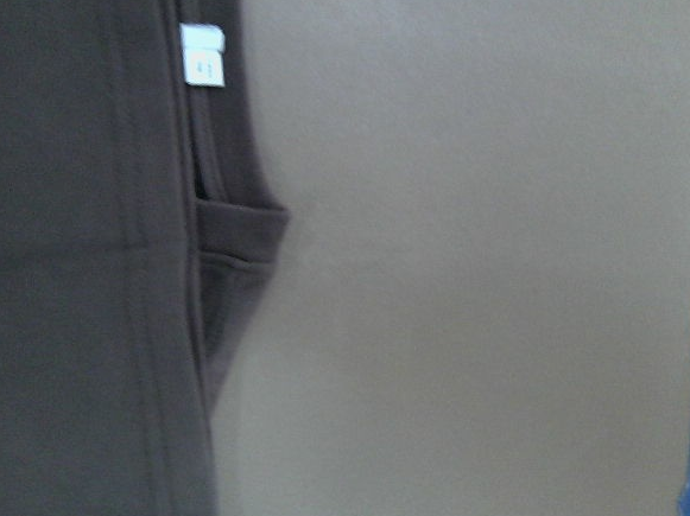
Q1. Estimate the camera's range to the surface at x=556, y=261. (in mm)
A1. Around 222 millimeters.

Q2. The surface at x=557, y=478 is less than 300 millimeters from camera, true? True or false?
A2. True.

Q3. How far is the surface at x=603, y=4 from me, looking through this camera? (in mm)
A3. Looks like 216 millimeters.

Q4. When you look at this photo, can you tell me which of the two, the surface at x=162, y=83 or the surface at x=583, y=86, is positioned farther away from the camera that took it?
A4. Looks like the surface at x=583, y=86.

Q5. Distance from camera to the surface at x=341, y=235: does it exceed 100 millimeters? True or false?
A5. True.

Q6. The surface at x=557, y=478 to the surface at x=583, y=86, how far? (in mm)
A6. Roughly 161 millimeters in a straight line.

